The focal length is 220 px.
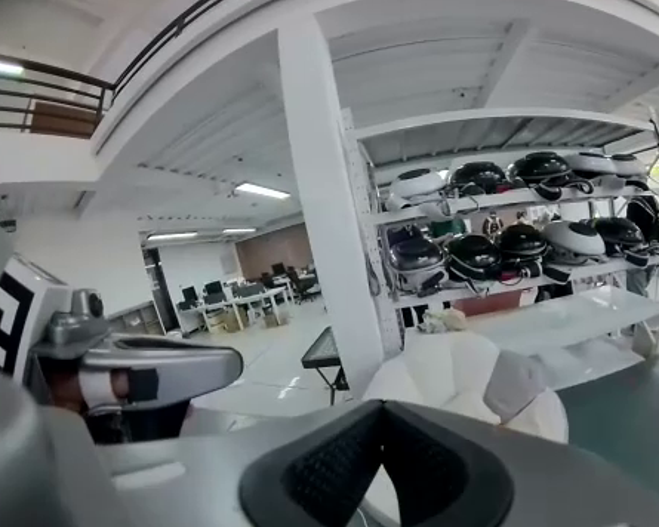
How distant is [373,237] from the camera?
103.7 centimetres

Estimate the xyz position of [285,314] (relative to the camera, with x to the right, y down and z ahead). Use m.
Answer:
(-1.073, 1.182, 5.281)

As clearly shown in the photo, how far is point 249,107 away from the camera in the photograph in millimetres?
2095

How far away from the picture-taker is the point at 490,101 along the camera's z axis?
71.46 inches

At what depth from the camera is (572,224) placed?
2.617ft

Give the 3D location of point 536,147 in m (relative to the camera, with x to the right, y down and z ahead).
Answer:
(1.404, -0.915, 1.104)

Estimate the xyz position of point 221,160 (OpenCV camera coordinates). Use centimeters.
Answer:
(-155.2, -145.0, 307.1)

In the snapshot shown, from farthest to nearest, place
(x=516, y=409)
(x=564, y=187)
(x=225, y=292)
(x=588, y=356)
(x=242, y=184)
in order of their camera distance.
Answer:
(x=225, y=292) → (x=242, y=184) → (x=588, y=356) → (x=564, y=187) → (x=516, y=409)

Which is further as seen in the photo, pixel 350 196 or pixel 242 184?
pixel 242 184

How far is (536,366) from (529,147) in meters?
1.501

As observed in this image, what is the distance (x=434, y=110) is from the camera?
2375mm

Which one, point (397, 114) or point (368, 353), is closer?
point (368, 353)

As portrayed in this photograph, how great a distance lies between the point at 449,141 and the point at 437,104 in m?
1.686

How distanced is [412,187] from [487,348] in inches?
33.12

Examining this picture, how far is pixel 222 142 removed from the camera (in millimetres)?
2627

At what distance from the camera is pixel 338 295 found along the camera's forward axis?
1030 millimetres

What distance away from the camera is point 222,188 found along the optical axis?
3.829m

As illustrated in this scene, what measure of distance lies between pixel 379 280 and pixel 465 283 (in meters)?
0.409

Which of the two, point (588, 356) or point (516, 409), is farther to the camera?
point (588, 356)

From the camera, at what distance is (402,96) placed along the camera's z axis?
83.97 inches

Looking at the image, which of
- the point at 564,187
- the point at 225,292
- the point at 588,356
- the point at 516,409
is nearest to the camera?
the point at 516,409

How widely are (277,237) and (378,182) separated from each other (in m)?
4.648

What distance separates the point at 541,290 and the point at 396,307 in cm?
161.3
